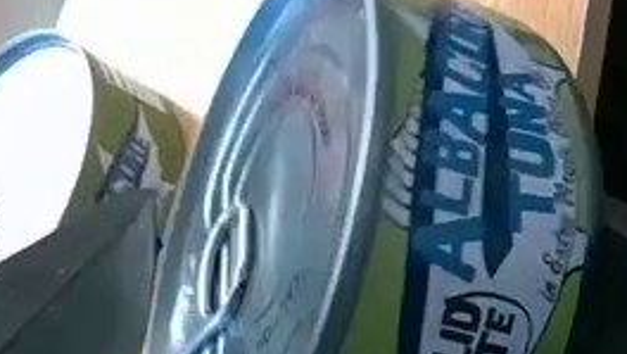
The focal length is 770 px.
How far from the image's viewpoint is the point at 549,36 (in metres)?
0.155

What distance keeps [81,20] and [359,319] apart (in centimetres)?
21.8

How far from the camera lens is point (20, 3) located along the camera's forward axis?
88.67 inches

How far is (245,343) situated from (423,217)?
0.105 feet

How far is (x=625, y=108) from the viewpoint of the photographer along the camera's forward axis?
0.601ft

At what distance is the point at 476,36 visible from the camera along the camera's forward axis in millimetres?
91

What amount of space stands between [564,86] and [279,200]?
0.039 m

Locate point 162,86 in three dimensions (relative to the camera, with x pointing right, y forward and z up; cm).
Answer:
(-4.5, 22.5, 2.7)

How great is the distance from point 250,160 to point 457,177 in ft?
0.136

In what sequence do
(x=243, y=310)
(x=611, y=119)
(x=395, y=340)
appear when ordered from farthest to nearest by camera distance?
(x=611, y=119) > (x=243, y=310) > (x=395, y=340)

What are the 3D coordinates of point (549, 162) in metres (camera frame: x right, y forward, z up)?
(0.027, 0.088, 0.002)

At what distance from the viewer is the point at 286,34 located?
0.113 m

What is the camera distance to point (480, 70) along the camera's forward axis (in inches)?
3.46

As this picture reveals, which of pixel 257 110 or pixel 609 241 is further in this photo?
pixel 257 110

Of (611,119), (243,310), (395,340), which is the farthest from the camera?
(611,119)

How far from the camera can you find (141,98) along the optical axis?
202 mm

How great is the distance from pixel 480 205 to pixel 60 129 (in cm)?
13.2

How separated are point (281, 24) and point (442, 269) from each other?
50 millimetres

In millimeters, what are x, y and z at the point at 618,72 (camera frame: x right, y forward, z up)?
(74, 188, 26)

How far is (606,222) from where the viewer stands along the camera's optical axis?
94 mm

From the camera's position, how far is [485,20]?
3.77 inches

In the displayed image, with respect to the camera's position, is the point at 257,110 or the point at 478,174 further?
the point at 257,110

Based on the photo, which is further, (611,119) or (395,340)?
(611,119)
